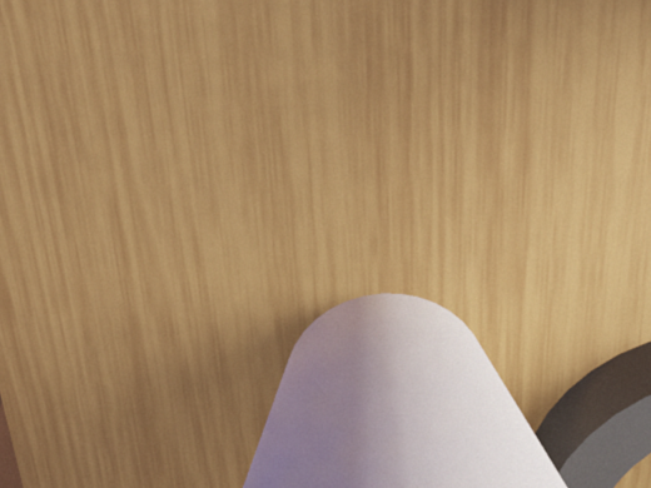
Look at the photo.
What is the true 3D distance from the surface at column 278, row 113 to the surface at column 127, row 437?
(A) 11.9 cm
(B) 23.5 cm
A
What is the true 3D distance from the surface at column 296, row 398 to the cup at column 398, row 461?
(A) 7.9 cm
(B) 5.1 cm
B
What is the true 3D distance from the surface at column 306, row 44 to the surface at column 239, row 163?
(A) 3.8 cm
(B) 7.4 cm
A
What is the true 3D distance from the surface at column 343, row 377 to the surface at column 585, row 75?
(A) 4.8 cm
(B) 10.4 cm
B
